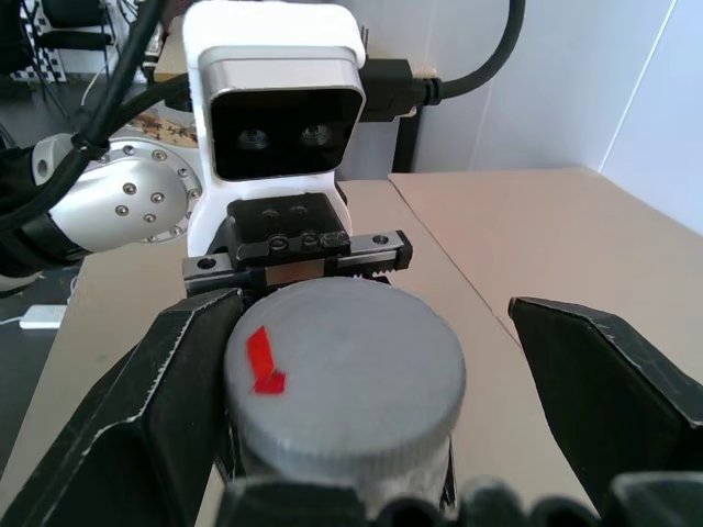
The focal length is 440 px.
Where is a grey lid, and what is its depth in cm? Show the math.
Pixel: (369, 361)
Edge pixels: (225, 378), (465, 378)
Size in pixels = 465 − 225 = 240 px
True size ≈ 4.5 cm
Distance from the camera = focal length × true size / size in pixels = 440 × 4.5 / 240 = 8.2 cm
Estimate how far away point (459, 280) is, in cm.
47.5
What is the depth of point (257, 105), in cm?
11.1
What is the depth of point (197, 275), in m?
0.124
